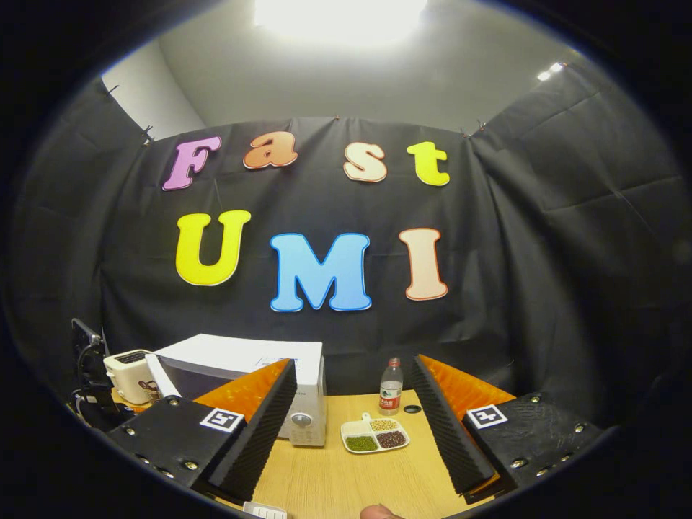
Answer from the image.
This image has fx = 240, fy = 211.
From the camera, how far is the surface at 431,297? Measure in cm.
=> 74.5 centimetres
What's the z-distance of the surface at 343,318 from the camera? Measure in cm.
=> 71.3 centimetres
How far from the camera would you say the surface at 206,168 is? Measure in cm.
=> 78.4 centimetres
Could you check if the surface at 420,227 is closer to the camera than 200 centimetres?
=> Yes
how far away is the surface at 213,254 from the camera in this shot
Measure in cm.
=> 71.7 centimetres
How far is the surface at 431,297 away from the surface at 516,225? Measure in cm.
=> 46.1 centimetres
